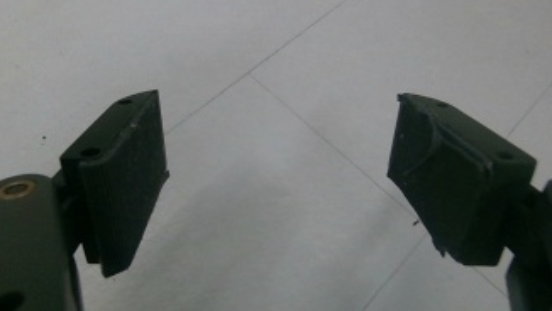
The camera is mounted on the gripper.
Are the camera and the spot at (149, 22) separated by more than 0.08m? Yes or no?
Yes.
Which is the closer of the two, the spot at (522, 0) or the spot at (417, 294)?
spot at (417, 294)
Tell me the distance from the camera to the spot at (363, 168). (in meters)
0.140
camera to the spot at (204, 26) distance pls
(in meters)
0.166
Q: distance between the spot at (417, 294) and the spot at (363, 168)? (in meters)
0.046
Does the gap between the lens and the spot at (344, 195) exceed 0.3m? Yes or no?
No.
